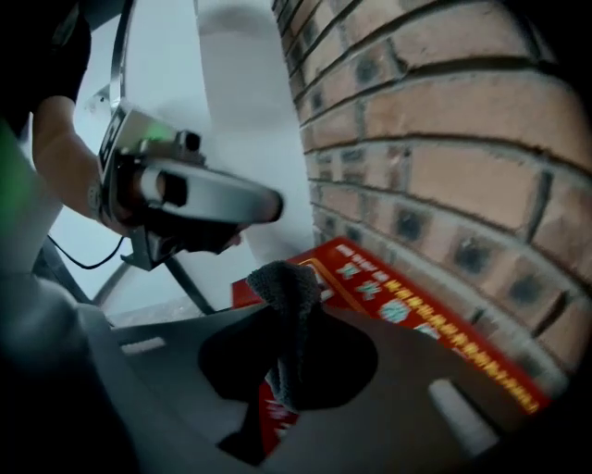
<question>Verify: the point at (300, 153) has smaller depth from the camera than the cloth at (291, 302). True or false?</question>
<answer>false</answer>
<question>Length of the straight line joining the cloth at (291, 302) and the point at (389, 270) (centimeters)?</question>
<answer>13 centimeters</answer>
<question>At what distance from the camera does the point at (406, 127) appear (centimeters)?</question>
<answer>9 centimeters</answer>
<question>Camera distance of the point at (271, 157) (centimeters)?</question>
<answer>29 centimeters</answer>
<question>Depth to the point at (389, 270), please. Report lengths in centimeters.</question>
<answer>14 centimeters</answer>
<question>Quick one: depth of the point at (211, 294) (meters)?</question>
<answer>0.56 meters</answer>
